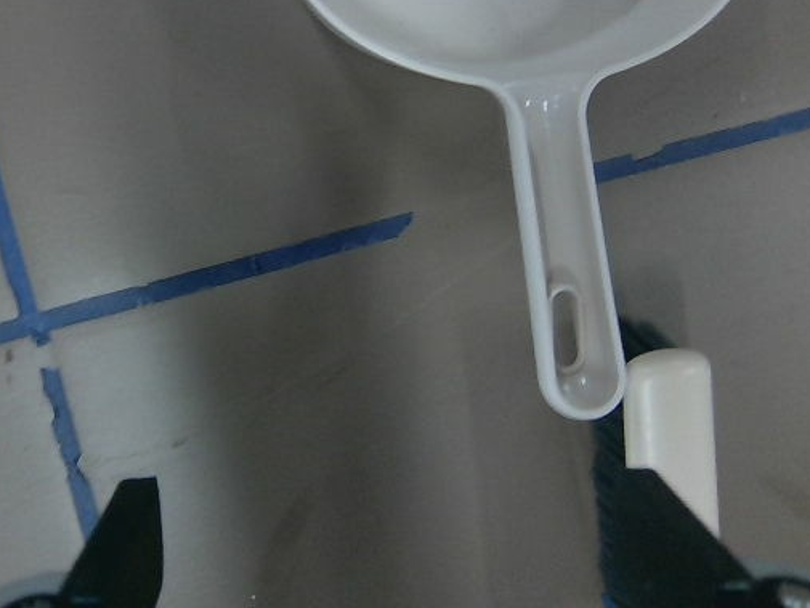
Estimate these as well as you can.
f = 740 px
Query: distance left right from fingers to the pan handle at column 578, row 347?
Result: right: 3 inches
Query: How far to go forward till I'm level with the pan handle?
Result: 5 inches
